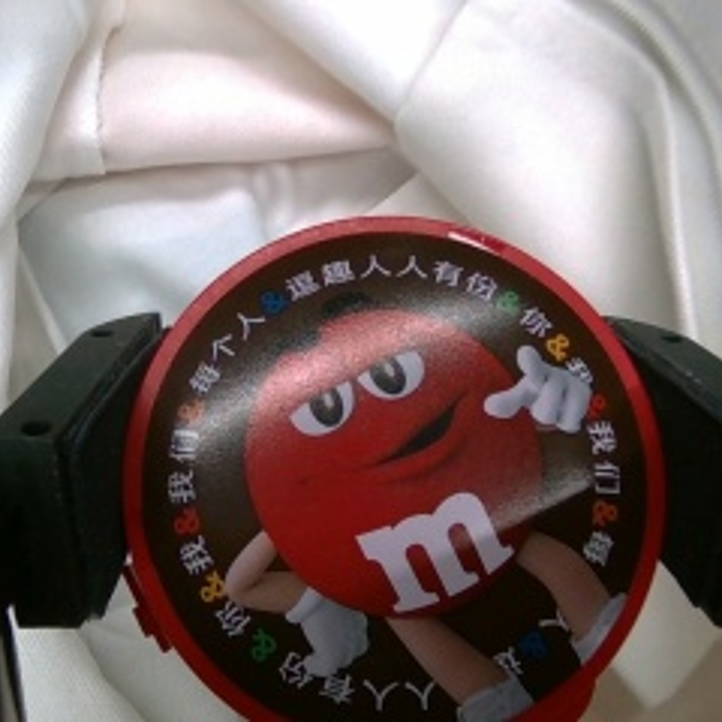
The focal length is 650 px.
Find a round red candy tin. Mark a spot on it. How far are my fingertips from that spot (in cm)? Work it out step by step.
Where the fingertips would meet: pixel (396, 398), depth ≈ 11.2 cm
Round red candy tin: pixel (395, 485), depth ≈ 8.1 cm
Ahead = object depth − fingertip depth = 8.1 − 11.2 = -3.1 cm
Right of the fingertips ≈ -0.3 cm
Down from the fingertips ≈ 0.9 cm
Straight-line distance = √(ahead² + right² + down²) = √((-3.1)² + (-0.3)² + 0.9²) = 3.2 cm
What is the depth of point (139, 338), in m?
0.095
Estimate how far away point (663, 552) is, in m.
0.087
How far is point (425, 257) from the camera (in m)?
0.085
